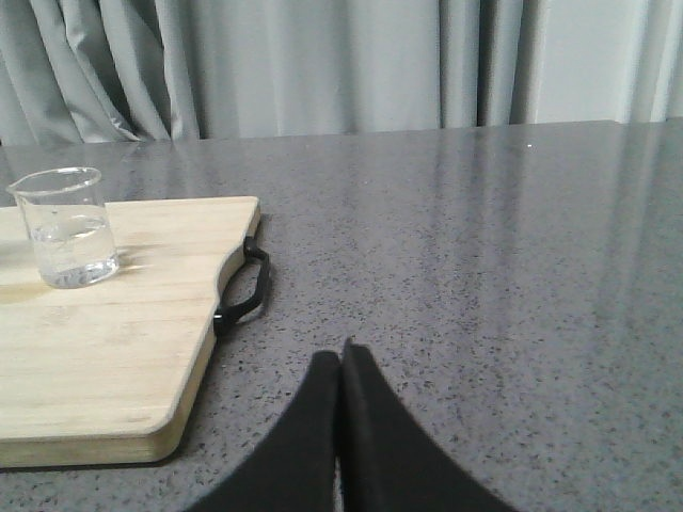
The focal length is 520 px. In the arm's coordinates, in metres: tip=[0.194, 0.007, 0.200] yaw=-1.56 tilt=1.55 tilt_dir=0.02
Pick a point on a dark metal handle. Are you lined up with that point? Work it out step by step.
Dark metal handle: at (226, 317)
Spot straight below the gripper: below the image
Offset right in the image: about -0.070 m
Offset up in the image: about 0.154 m
Image right, in the arm's axes = (cos(yaw), sin(yaw)) = (cos(-1.56), sin(-1.56)) = (0.011, -1.000)
Image up, in the arm's axes = (-sin(yaw), cos(yaw)) = (1.000, 0.011)
Move = offset right * image right + offset up * image up = -0.070 * (0.011, -1.000) + 0.154 * (1.000, 0.011) = (0.153, 0.072) m
Target = tip + move = (0.194, 0.007) + (0.153, 0.072) = (0.347, 0.079) m
Distance to move = sqrt(0.153^2 + 0.072^2) = 0.169 m
Lined up (within 0.02 m)? 0.169 >= 0.02, so no
